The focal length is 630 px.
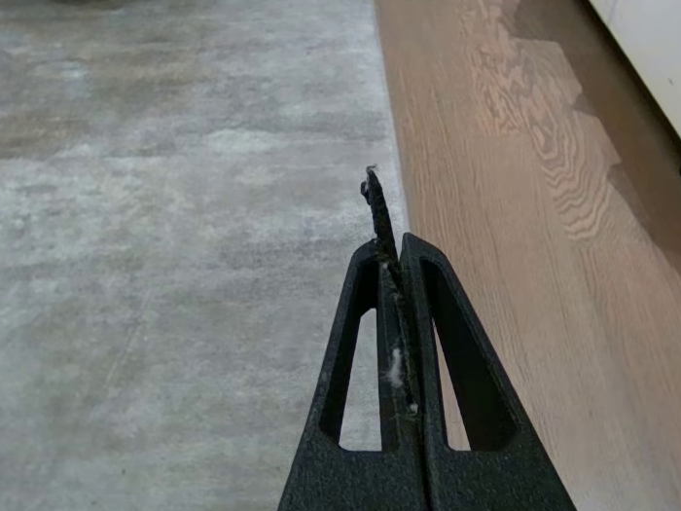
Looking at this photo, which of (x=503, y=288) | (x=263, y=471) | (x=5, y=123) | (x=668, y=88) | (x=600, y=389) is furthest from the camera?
(x=5, y=123)

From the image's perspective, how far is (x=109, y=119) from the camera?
1.32 metres

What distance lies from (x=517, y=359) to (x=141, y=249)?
0.63 meters

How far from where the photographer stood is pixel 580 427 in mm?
818

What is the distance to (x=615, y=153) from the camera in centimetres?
120.4

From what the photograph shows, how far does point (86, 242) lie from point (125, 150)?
25.0cm

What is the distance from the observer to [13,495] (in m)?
0.78

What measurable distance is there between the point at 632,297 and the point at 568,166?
1.044 ft

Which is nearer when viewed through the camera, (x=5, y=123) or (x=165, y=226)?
(x=165, y=226)

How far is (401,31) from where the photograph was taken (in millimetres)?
1546

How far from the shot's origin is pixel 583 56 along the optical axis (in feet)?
4.74

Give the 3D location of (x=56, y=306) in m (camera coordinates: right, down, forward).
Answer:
(-0.448, 0.080, 0.986)

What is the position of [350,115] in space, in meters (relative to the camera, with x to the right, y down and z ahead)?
(0.019, -0.286, 1.308)

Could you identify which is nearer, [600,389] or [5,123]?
[600,389]

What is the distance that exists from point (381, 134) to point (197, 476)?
74.9cm

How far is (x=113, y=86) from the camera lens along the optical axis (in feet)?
4.61

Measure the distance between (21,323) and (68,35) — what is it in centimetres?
89.8

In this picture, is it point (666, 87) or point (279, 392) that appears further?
point (666, 87)

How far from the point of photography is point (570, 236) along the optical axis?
1.06 m

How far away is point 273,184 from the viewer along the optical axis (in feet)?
3.83

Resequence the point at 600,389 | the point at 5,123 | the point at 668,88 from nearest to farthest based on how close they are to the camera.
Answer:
the point at 600,389, the point at 668,88, the point at 5,123

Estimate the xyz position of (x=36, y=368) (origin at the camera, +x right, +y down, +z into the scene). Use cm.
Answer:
(-44.5, 16.5, 90.8)

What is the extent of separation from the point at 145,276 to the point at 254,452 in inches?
14.55
